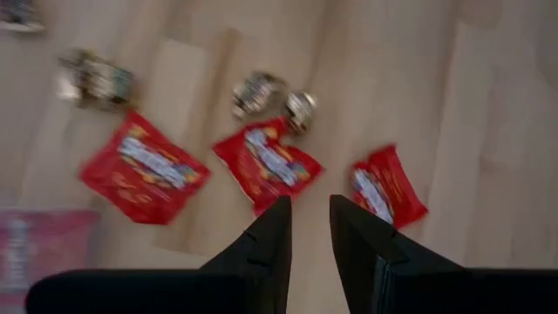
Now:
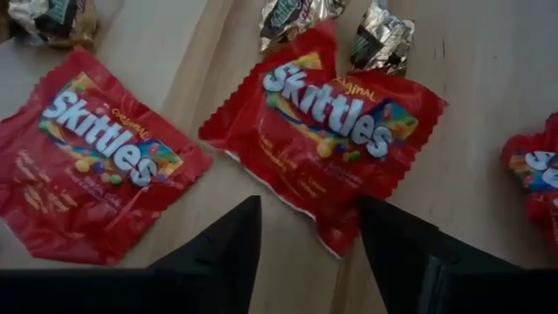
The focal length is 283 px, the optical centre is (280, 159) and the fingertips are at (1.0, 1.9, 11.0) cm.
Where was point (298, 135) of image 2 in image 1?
[255, 165]
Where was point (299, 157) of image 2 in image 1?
[253, 175]
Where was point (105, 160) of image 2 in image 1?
[159, 176]
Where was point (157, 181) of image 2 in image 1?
[186, 186]
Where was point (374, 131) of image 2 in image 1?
[288, 173]
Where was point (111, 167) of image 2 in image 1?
[163, 180]
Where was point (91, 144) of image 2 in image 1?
[151, 168]
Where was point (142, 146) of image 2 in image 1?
[177, 168]
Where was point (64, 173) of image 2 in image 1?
[140, 183]
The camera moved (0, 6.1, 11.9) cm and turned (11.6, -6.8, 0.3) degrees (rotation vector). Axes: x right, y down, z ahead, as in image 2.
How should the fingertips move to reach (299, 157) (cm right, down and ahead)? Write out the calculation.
Match in image 1: (253, 175)
Lens distortion: small
Without the rotation = (253, 175) rotated by (-11.6, 6.8, -0.3) degrees = (287, 234)
Parallax in y = 234 - 157 = 77 px
Pixels from centre = 234 - 159 = 75 px
Depth = (focal length × move down - pixels from centre × move ahead) / parallax = (283 × 6.1 - 75 × 11.9) / 77 = (1726.3 - 892.5) / 77 = 833.8 / 77 = 10.8 cm
Right of the camera = (x - centre x) × depth / focal length = (299 - 280) × 10.8 / 283 = 0.7 cm
Down from the camera = (y - centre y) × depth / focal length = (157 - 159) × 10.8 / 283 = -0.1 cm
From the fingertips = (right, down, depth) - fingertips = (0.7, -0.1, 10.8) - (1.0, 1.9, 11.0) = (-0.3, -2.0, -0.2) cm
Between the fingers? no
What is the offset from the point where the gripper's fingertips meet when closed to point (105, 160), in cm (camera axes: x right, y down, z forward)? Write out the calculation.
Match in image 1: (159, 176)
Lens distortion: small
Without the rotation = (159, 176) rotated by (-11.6, 6.8, -0.3) degrees = (194, 234)
Parallax in x = 194 - 105 = 89 px
Pixels from centre = 194 - 280 = -86 px
Depth = (focal length × move right - pixels from centre × move ahead) / parallax = (283 × 0 - (-86) × 11.9) / 89 = (0 - (-1023.4)) / 89 = 1023.4 / 89 = 11.5 cm
Right of the camera = (x - centre x) × depth / focal length = (105 - 280) × 11.5 / 283 = -7.1 cm
Down from the camera = (y - centre y) × depth / focal length = (160 - 159) × 11.5 / 283 = 0.0 cm
From the fingertips = (right, down, depth) - fingertips = (-7.1, 0.0, 11.5) - (1.0, 1.9, 11.0) = (-8.1, -1.9, 0.5) cm
Between the fingers? no
